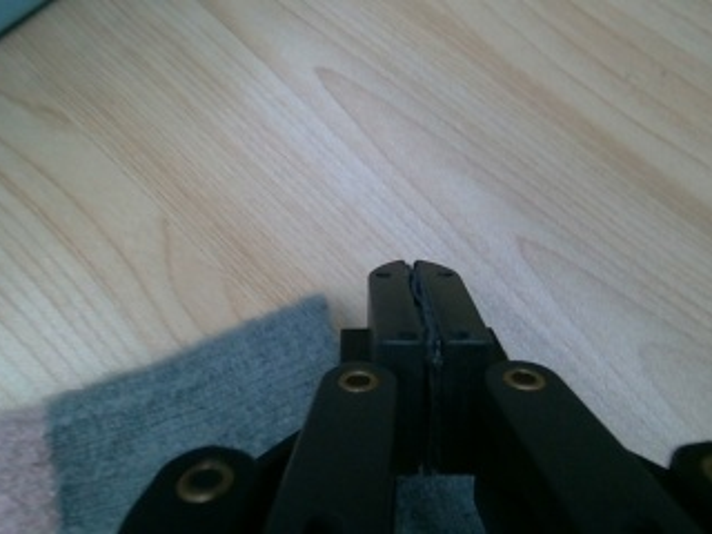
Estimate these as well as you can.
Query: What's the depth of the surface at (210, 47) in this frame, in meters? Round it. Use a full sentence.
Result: The range from the camera to the surface at (210, 47) is 0.15 meters.
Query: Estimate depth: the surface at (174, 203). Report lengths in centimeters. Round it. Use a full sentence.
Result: The estimated depth of the surface at (174, 203) from the camera is 13 centimeters.
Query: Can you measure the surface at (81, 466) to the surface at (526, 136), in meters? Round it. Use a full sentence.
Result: From the surface at (81, 466) to the surface at (526, 136) it is 0.13 meters.
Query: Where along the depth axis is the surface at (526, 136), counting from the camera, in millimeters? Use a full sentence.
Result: The surface at (526, 136) sits 134 millimeters from the camera.
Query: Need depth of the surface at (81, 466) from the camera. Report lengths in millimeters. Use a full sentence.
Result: In this image, the depth of the surface at (81, 466) is roughly 92 millimeters.
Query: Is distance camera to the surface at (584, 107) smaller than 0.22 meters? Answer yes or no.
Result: yes
